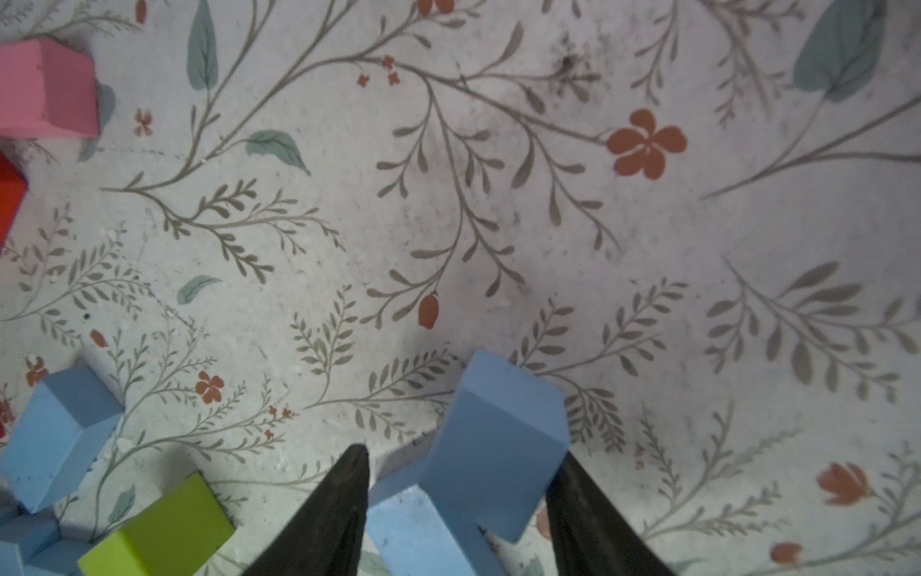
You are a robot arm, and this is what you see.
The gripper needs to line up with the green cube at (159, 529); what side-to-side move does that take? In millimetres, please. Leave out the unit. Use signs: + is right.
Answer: -114
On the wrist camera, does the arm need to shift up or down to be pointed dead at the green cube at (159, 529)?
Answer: down
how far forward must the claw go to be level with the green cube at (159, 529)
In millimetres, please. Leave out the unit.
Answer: 7
